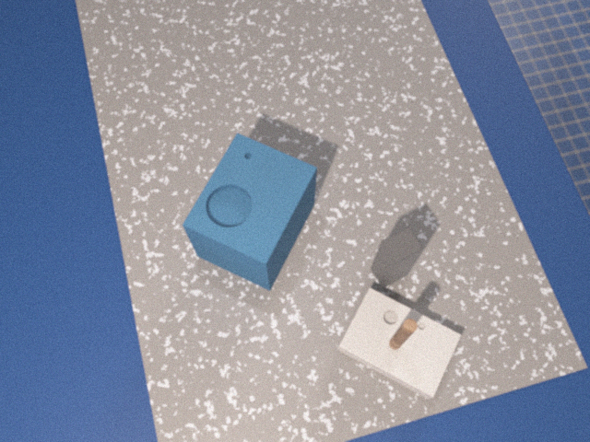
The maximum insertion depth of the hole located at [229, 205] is 0.006 meters.
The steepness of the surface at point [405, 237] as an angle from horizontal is 0°.
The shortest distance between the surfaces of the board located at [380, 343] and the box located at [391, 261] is 0.009 meters.
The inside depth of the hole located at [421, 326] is 0.003 meters.
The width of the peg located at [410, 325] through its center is 0.009 meters.
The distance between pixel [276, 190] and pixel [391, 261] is 0.097 meters.
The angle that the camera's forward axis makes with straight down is 22°.
